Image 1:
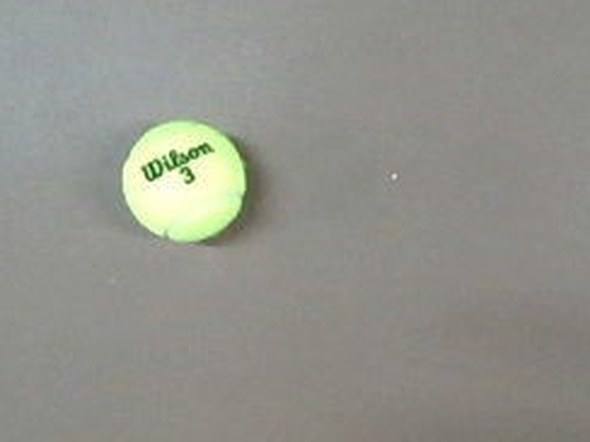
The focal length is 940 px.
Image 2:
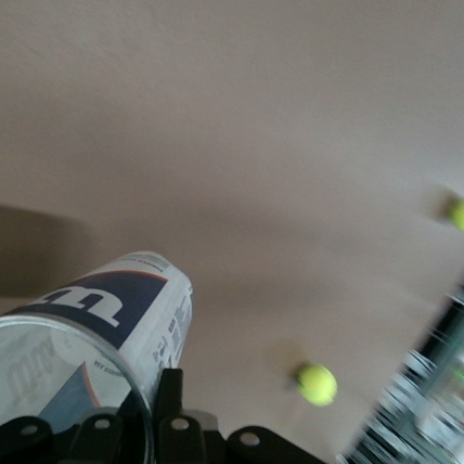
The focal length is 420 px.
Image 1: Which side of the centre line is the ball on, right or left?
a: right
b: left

b

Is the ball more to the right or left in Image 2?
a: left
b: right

b

